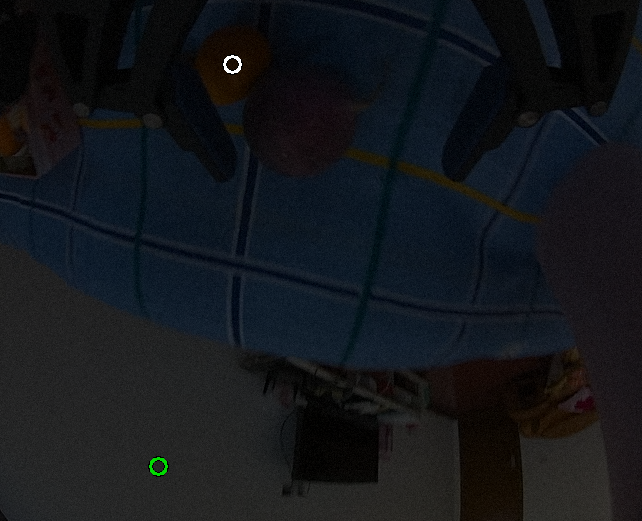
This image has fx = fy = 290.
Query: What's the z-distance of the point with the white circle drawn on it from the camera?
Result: The point with the white circle drawn on it is at a depth of 3.8 in.
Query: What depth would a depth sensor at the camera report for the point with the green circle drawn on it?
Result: From the viewpoint of this photo, the point with the green circle drawn on it is 32.1 in away.
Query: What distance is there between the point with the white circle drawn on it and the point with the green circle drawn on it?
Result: Straight-line distance, the point with the white circle drawn on it to the point with the green circle drawn on it: 54.0 in.
